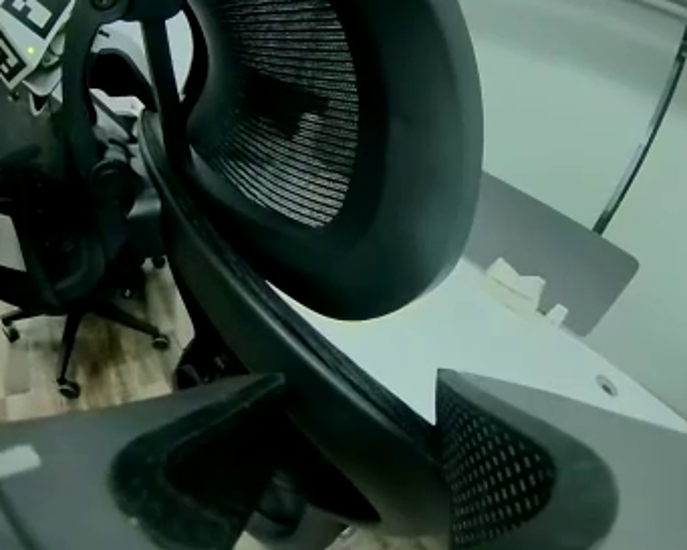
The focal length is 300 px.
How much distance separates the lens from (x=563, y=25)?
25.53 inches

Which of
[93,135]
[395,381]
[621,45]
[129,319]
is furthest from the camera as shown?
[129,319]

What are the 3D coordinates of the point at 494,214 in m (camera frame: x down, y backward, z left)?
(-0.148, -0.713, -0.386)

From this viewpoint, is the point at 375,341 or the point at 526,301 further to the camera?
the point at 526,301

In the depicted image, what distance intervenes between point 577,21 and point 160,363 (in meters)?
1.891

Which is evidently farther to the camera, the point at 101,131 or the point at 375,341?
the point at 375,341

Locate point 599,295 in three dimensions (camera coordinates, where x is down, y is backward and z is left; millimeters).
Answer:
(67, -593, -604)

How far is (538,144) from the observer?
2.763 ft

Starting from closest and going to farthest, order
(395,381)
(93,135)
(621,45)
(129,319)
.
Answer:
1. (93,135)
2. (395,381)
3. (621,45)
4. (129,319)

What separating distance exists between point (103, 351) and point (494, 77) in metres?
1.760

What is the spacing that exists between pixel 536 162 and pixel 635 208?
1.165ft

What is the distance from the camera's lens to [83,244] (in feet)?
2.248

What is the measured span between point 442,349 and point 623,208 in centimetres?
78.6

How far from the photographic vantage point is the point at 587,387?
0.513 metres

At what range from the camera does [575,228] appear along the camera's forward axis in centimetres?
59.0

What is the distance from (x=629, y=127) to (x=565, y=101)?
8.80 inches

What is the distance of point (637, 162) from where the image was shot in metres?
0.644

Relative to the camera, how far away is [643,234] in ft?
2.243

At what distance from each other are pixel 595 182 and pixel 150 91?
112.6 cm

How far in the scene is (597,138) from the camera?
708 millimetres

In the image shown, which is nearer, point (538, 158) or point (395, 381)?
point (395, 381)

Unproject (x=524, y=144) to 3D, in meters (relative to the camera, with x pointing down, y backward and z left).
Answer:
(-0.436, -0.875, -0.621)

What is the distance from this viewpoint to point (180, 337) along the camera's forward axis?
115.5 cm
